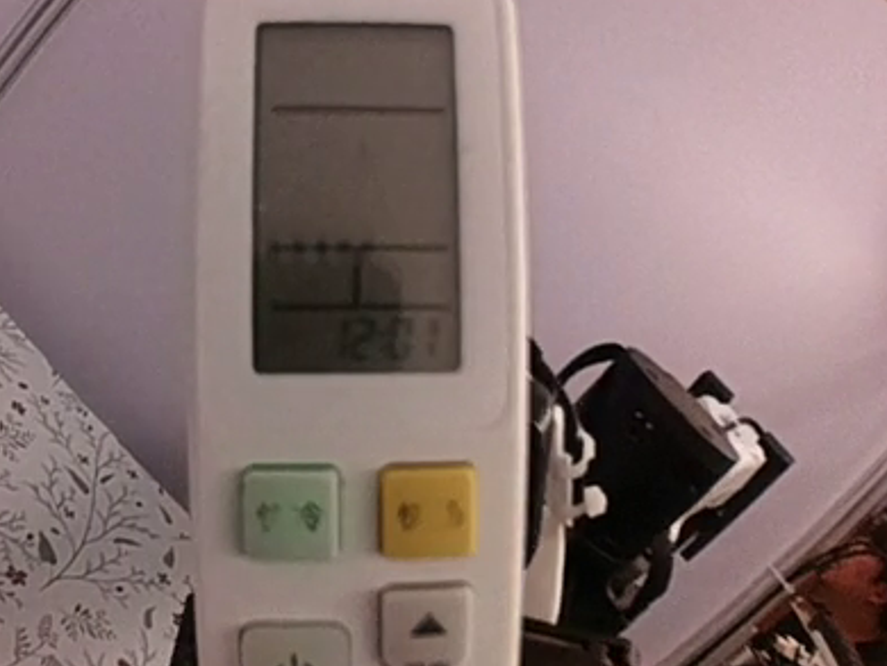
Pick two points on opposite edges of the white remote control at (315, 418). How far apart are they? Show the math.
Real span ≈ 3.4 cm
Edges: (192, 418), (524, 418)
Span in pixels = 524 - 192 = 332 px
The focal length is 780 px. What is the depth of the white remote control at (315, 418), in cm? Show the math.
Depth = focal length * real span / span in pixels = 780 * 3.4 / 332 = 8.0 cm
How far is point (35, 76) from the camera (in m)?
0.84
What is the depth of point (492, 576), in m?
0.08
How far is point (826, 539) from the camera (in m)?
0.71
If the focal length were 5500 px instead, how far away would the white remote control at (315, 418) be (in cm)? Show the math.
Depth = focal length * real span / span in pixels = 5500 * 3.4 / 332 = 56.3 cm
